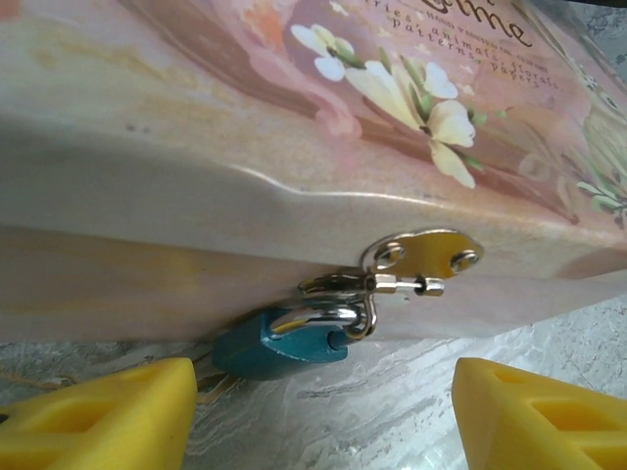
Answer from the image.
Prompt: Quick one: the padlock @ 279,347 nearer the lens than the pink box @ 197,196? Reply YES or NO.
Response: NO.

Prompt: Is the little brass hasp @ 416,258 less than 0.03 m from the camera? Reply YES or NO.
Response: NO.

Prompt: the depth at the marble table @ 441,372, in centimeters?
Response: Around 14.9 cm.

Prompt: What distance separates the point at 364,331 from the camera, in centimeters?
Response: Looks like 7.4 cm.

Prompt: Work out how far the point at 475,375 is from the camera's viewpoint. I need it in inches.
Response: About 3.2 in.

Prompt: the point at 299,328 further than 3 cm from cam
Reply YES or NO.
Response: YES.

